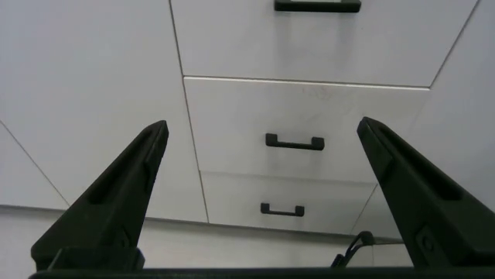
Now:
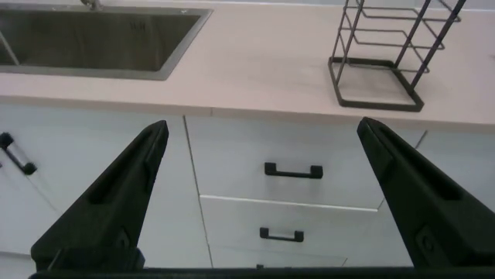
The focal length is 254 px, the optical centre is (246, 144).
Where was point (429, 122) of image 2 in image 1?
out of view
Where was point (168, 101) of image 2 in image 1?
out of view
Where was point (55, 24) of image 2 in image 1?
out of view
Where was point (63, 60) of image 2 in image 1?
out of view
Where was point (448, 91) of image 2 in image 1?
out of view
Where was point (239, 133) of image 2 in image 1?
out of view
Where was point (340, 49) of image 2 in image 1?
out of view
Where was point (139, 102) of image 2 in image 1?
out of view
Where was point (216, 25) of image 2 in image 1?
out of view
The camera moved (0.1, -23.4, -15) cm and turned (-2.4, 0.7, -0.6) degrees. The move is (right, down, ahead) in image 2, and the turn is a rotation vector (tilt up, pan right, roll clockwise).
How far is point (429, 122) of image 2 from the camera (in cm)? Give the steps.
Same point in image 1: out of view, so can't triangulate
Estimated depth: about 35.7 cm
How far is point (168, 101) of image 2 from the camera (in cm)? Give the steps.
Same point in image 1: out of view, so can't triangulate
Estimated depth: about 37.7 cm
